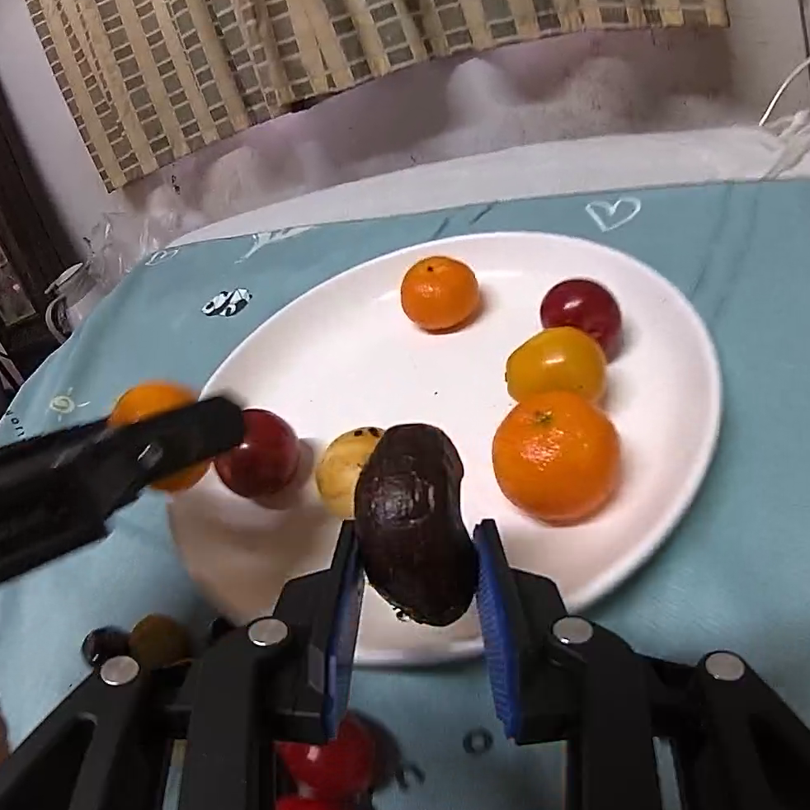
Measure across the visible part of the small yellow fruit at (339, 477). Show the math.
Real size: about 3.4 cm
Opposite edges: (328, 510), (357, 428)
Size in the image = sqrt((357 - 328)^2 + (510 - 428)^2) = 87 px
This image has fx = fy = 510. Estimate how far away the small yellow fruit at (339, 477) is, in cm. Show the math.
Depth = focal length * real size / size in the image = 510 * 3.4 / 87 = 19.9 cm
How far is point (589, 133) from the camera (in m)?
0.86
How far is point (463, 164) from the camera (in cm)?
50.9
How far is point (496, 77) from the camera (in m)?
0.82
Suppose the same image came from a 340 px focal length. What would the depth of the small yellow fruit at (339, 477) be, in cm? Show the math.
Depth = focal length * real size / size in the image = 340 * 3.4 / 87 = 13.3 cm
